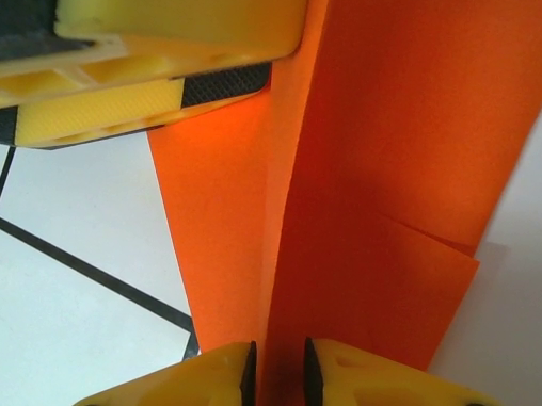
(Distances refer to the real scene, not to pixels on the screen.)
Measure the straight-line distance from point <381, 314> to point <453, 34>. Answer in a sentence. Measured in 3D, the distance from point <381, 314> to point <453, 34> is 6.3 cm.
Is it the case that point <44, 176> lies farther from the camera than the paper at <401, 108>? Yes.
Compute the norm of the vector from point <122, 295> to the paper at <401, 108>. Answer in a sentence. The vector from point <122, 295> to the paper at <401, 108> has a length of 9.2 cm.
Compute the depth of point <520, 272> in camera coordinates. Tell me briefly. Point <520, 272> appears at a camera distance of 8.2 cm.
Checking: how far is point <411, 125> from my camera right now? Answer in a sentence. Relative to the camera, point <411, 125> sits at a depth of 9.3 cm.
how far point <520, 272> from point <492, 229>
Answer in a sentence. The real-world distance between point <520, 272> and point <492, 229> is approximately 1.0 cm.
